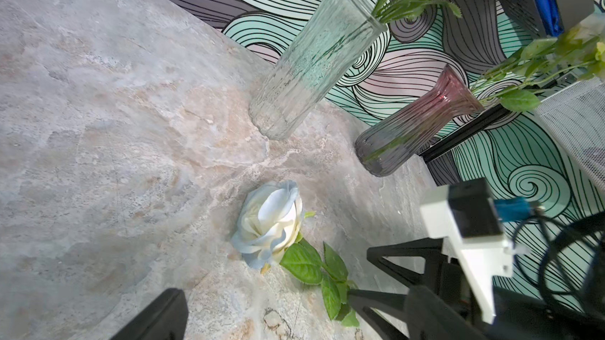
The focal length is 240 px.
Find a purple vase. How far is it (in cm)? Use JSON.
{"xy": [386, 145], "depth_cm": 48.3}
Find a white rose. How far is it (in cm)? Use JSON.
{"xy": [270, 219], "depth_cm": 22.3}
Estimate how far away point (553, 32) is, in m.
0.378
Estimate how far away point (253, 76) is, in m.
0.420
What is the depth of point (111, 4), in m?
0.304
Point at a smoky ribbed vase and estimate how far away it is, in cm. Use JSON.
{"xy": [341, 31], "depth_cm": 26.3}
